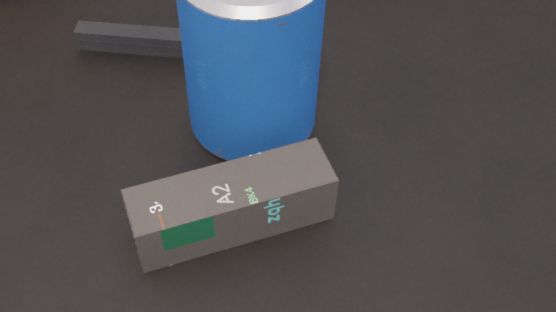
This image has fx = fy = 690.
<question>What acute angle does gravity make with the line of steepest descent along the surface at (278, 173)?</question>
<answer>about 90 degrees</answer>
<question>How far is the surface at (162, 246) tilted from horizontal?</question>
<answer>about 90 degrees</answer>
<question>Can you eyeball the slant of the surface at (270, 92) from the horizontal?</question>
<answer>about 90 degrees</answer>
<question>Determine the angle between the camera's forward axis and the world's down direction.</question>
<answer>about 40 degrees</answer>
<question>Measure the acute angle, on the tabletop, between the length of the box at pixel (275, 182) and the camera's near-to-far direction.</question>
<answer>about 68 degrees</answer>
